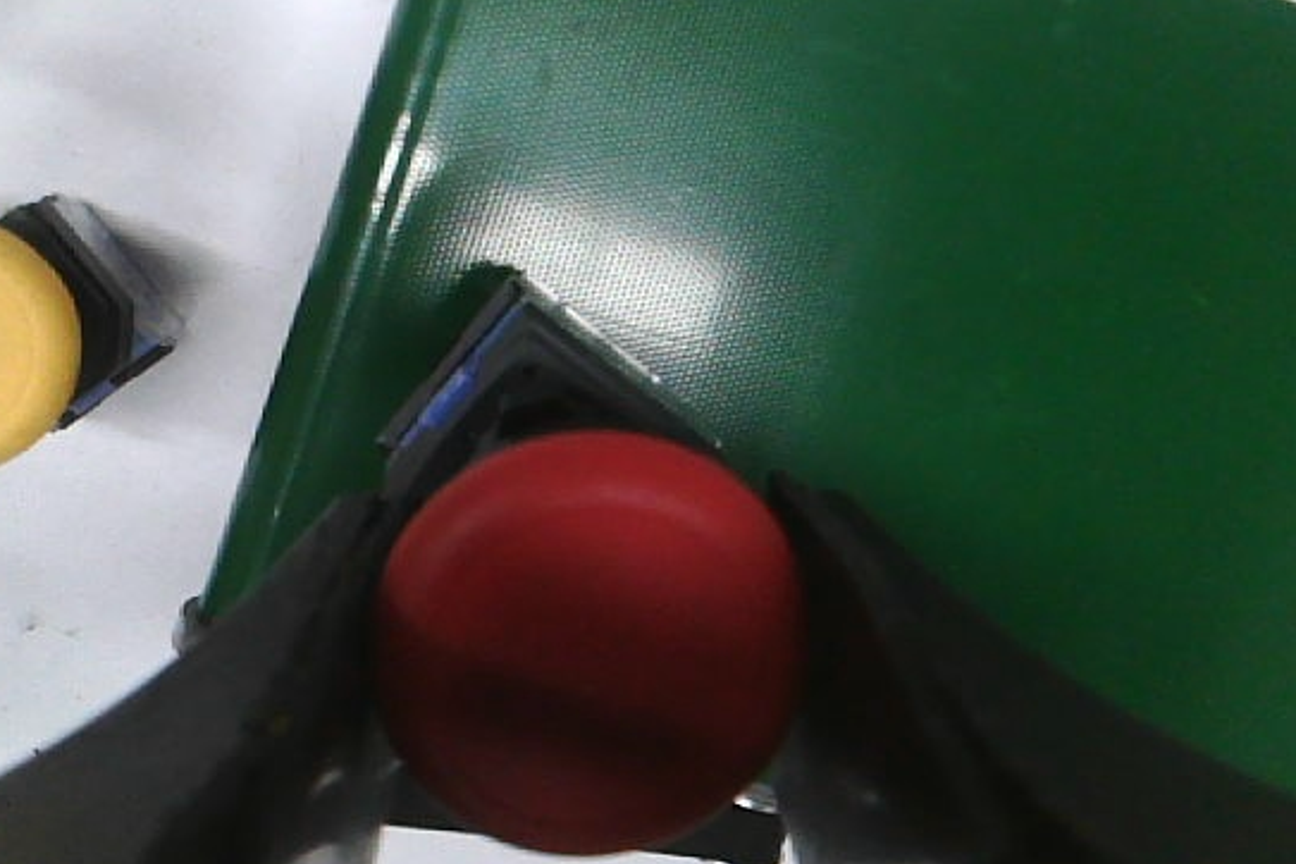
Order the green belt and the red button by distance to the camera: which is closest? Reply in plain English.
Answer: Weighing the green belt against the red button for camera distance, the nearer is the red button.
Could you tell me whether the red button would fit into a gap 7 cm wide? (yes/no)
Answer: Yes.
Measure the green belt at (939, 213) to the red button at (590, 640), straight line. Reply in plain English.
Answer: The Euclidean distance from the green belt to the red button measures 11 cm.
